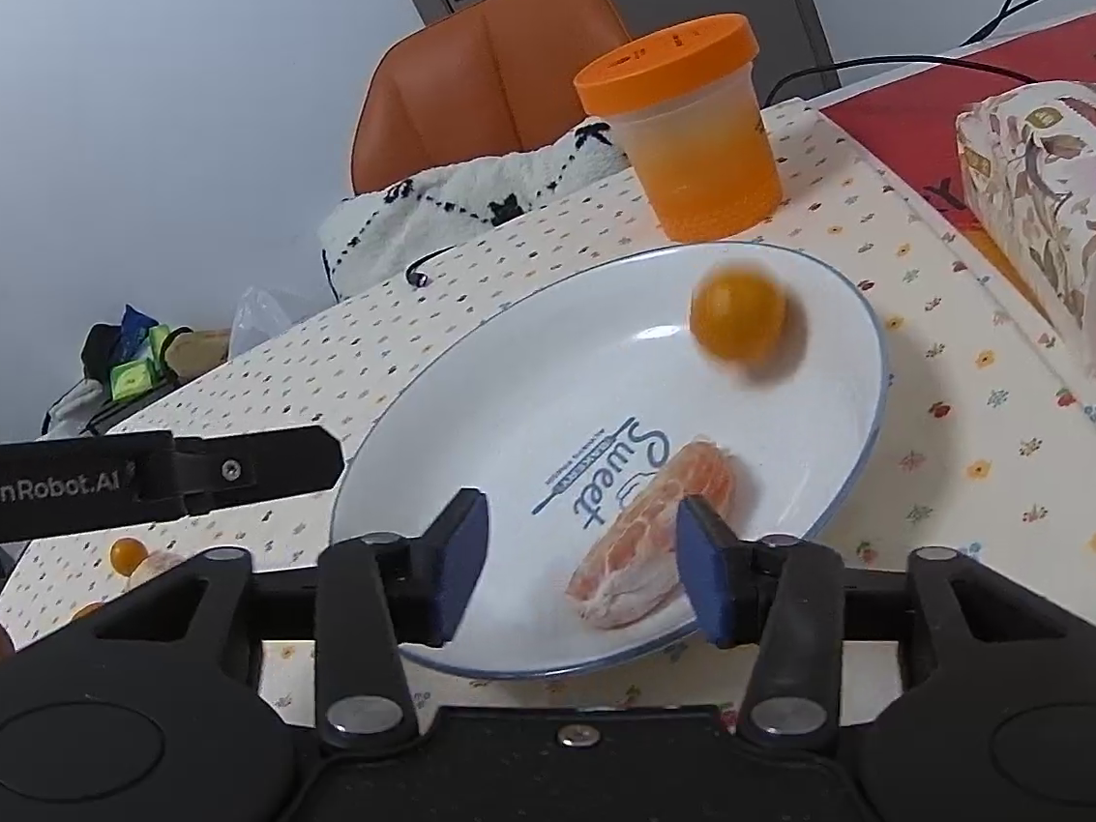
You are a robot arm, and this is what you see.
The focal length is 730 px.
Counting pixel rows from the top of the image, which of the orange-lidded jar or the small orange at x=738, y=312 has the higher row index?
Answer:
the small orange
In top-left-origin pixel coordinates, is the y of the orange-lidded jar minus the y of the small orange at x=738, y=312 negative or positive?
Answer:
negative
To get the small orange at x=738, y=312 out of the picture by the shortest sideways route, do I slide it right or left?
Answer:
right
